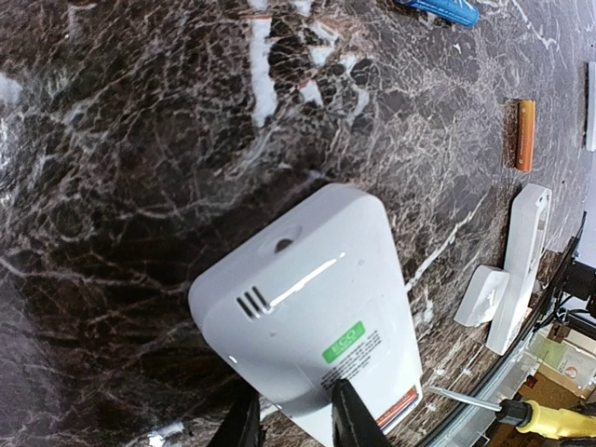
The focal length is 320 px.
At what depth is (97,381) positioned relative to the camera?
6.7cm

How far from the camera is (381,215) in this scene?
7.8 centimetres

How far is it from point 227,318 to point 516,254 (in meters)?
0.197

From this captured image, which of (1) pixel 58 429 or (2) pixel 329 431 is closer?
(1) pixel 58 429

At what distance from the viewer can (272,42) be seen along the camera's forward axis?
0.218 feet

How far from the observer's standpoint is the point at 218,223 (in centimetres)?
7.4

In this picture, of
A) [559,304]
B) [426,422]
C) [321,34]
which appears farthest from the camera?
[559,304]

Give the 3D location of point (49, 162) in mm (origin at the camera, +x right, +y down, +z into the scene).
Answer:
(-47, -12, 50)

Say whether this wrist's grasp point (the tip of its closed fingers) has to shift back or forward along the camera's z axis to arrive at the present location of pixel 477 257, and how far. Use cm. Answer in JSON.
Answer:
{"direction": "forward", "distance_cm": 6.8}

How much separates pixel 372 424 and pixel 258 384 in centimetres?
3.1

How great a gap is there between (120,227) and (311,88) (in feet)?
0.184

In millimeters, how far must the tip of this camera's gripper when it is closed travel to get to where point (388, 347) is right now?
34

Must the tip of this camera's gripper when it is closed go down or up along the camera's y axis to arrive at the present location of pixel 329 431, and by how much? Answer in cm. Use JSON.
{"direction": "down", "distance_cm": 2.3}

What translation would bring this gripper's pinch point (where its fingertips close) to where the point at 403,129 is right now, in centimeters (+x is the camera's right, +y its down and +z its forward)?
(3.5, -8.5, 0.5)

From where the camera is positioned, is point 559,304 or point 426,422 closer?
point 426,422

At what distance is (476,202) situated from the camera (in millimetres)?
140

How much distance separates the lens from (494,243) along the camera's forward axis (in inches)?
6.73

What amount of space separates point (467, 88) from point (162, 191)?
0.122 m

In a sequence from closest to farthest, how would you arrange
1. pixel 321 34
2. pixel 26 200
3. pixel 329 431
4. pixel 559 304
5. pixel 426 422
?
pixel 26 200 < pixel 321 34 < pixel 329 431 < pixel 426 422 < pixel 559 304

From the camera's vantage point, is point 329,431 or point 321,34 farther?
point 329,431

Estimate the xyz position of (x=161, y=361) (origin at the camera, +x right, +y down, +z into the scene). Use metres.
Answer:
(-0.035, 0.037, 0.076)

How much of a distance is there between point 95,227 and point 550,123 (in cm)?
29.8

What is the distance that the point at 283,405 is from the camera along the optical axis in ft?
0.274

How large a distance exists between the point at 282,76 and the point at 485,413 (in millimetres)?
633

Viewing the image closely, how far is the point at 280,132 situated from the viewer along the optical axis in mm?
75

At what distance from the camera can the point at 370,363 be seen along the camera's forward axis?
0.097 meters

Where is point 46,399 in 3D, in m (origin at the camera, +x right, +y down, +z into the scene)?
(-0.066, 0.048, 0.060)
